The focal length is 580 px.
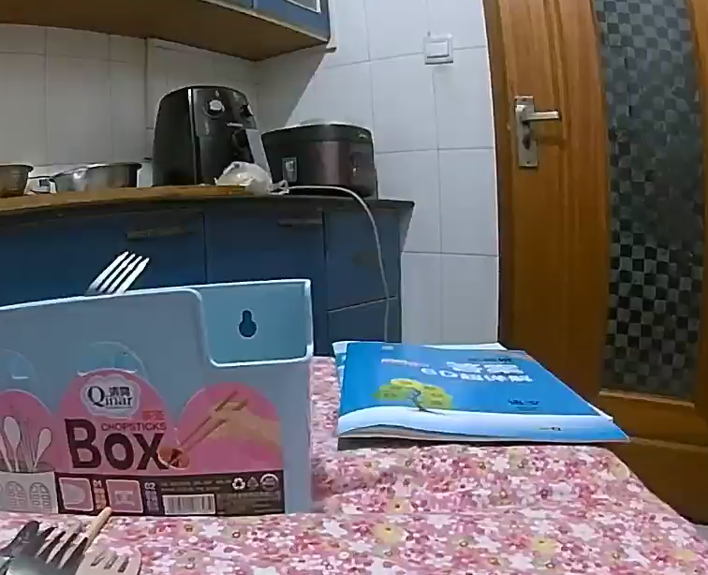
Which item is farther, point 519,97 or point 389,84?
point 389,84

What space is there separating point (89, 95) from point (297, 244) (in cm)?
69.4

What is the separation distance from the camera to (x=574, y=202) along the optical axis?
1334mm

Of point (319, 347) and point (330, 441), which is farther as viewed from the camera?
point (319, 347)

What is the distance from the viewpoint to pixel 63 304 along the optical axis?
0.827 ft

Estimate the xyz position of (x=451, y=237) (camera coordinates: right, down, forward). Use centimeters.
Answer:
(27.4, -14.8, 161.3)

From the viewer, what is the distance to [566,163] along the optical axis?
1.33 metres

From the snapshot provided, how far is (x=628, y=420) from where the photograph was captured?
1.33 meters

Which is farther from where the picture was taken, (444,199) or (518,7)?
(444,199)

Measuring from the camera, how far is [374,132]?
5.565ft

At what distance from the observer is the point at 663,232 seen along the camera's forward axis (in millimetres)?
1270

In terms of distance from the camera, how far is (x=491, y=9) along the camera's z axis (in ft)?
4.61

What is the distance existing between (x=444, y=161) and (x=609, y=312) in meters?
0.60

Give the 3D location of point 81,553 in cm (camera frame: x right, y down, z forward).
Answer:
(-11.3, 10.6, 19.9)

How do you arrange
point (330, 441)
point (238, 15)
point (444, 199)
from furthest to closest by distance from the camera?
point (444, 199), point (238, 15), point (330, 441)

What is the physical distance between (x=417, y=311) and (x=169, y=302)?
1454 millimetres

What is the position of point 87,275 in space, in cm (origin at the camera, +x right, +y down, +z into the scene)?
(-39.4, -3.3, 80.1)

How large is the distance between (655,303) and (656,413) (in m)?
0.28

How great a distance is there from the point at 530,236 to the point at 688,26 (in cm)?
73.2

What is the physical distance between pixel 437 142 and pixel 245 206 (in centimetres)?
71.4

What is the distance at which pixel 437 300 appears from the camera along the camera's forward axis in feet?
5.42

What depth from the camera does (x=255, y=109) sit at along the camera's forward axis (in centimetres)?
188.5

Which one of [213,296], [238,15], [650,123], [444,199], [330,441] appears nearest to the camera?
[213,296]
